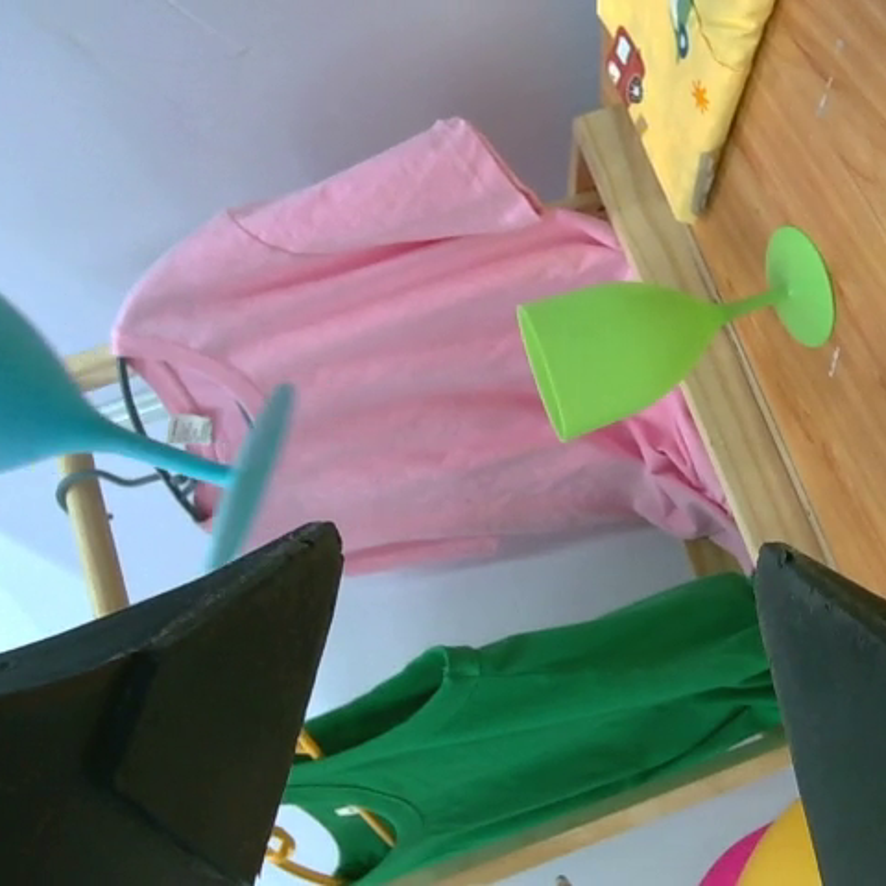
The yellow printed cloth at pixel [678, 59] sits 399mm from the gripper's fingertips.
